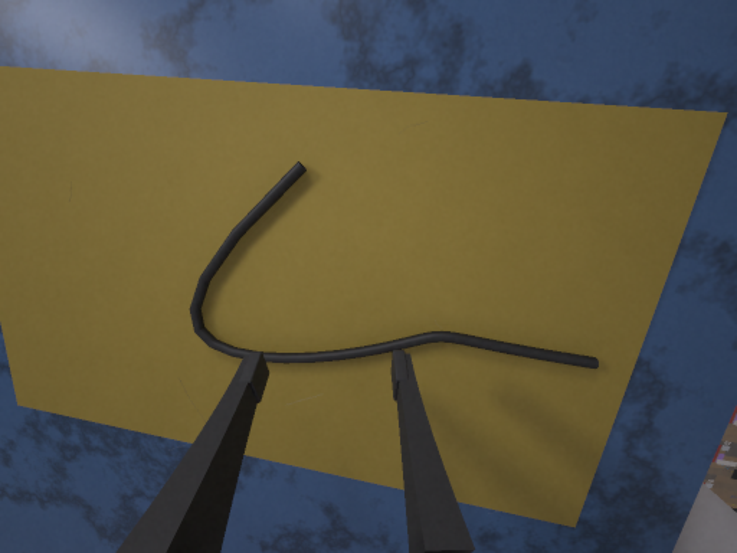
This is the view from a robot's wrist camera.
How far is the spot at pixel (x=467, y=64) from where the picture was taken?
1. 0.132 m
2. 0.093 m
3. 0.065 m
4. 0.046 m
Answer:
1
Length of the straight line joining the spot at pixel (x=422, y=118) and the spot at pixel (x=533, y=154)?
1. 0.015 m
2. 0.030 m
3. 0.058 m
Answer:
3
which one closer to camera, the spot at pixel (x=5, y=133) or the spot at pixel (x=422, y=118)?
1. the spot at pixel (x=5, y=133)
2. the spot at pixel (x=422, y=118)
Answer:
2
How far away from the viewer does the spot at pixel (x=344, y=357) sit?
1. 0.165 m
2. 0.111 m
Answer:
1
